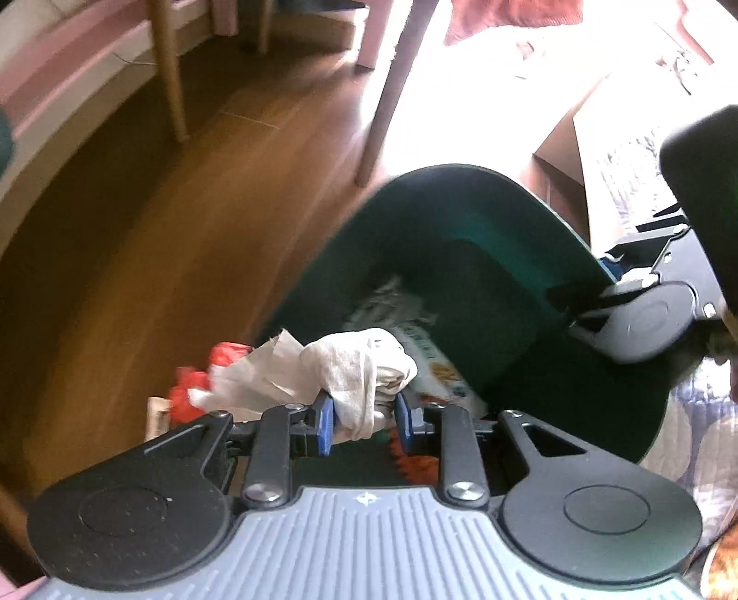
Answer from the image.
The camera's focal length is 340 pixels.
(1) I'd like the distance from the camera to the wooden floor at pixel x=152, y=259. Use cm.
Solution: 43.0 cm
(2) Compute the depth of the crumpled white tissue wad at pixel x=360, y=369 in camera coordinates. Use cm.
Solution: 12.7 cm
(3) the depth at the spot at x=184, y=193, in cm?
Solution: 47.2 cm
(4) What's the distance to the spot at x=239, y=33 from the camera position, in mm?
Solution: 642 mm
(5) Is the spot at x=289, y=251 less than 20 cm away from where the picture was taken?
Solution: No
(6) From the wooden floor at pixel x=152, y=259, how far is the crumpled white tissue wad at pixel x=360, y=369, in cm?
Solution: 44.8 cm
